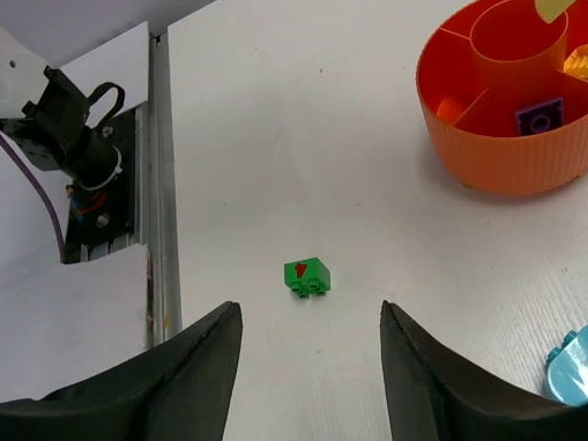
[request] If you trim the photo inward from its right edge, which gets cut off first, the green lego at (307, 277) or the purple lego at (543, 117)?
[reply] The purple lego.
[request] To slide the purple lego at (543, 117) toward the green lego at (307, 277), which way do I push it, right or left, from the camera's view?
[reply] Left.
